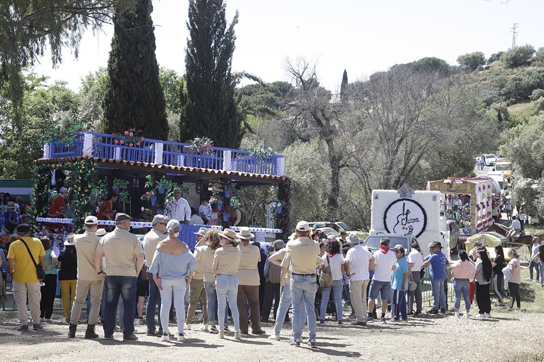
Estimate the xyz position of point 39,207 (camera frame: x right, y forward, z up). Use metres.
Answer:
(-7.68, 22.30, -0.88)

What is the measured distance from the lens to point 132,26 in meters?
31.5

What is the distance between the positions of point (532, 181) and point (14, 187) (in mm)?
33198

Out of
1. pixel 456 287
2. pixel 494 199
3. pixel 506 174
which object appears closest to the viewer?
pixel 456 287

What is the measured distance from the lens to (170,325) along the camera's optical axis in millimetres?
11875

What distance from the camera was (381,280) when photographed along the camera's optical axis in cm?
1353

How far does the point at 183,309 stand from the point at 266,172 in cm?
1485

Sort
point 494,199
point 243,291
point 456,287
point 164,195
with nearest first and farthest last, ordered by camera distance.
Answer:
1. point 243,291
2. point 456,287
3. point 164,195
4. point 494,199

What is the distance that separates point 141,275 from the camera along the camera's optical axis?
11.4 metres

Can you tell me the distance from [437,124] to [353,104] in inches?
199

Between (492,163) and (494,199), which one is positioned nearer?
(494,199)

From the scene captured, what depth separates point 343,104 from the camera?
4003cm

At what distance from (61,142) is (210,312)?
1202 cm

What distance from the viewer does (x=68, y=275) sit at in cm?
1214

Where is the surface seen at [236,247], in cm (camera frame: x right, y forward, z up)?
(-56, 1054, -105)

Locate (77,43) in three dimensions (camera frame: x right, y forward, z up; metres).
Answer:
(-5.15, 17.83, 3.64)

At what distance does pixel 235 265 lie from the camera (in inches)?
413

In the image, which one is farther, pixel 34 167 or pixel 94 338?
pixel 34 167

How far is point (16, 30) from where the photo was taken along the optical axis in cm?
1549

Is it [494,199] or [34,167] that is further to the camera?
[494,199]

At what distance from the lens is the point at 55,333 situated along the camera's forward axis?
420 inches

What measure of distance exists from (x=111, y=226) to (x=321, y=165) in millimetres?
20832

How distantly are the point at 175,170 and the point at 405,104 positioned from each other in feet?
68.7
